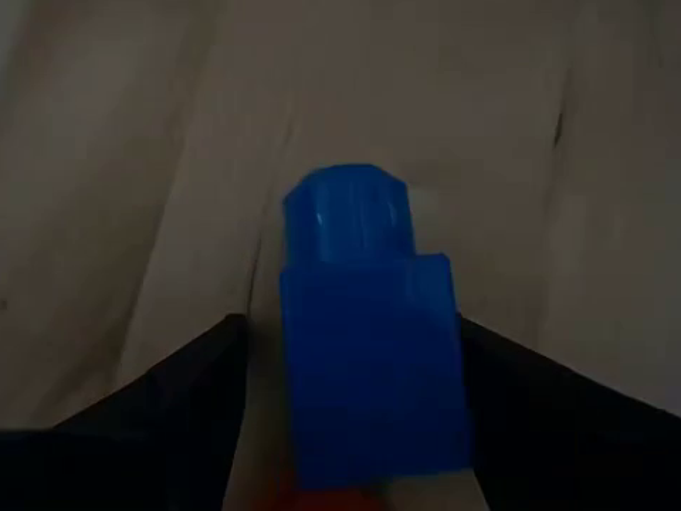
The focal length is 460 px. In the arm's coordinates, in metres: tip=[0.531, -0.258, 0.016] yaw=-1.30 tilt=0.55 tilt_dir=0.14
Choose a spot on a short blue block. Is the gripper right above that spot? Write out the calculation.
Short blue block: at (372, 334)
Going straight down, the gripper lands at: (347, 339)
Gap right in the image ≈ 0.000 m
Gap up in the image ≈ 0.000 m
Image right, in the arm's axes = (cos(yaw), sin(yaw)) = (cos(-1.30), sin(-1.30)) = (0.267, -0.964)
Image up, in the arm's axes = (-sin(yaw), cos(yaw)) = (0.964, 0.267)
Move = gap right × image right + gap up × image up = 0.000 × (0.267, -0.964) + 0.000 × (0.964, 0.267) = (0.000, 0.000) m
Target = tip + move = (0.531, -0.258) + (0.000, 0.000) = (0.531, -0.258) m
Distance to move = √(0.000² + 0.000²) = 0.000 m
Lined up (within 0.02 m)? 0.000 < 0.02, so yes
